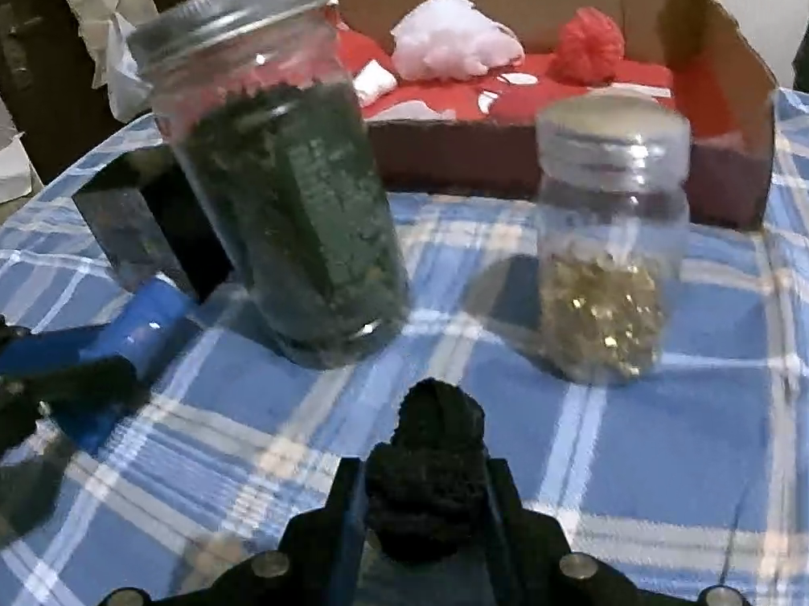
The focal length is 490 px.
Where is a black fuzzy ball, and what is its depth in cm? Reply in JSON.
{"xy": [429, 483], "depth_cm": 10.8}
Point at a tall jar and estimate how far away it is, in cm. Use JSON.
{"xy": [292, 194], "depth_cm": 12.4}
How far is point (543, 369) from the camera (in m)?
0.155
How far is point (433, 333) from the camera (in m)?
0.174
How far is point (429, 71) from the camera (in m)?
0.341
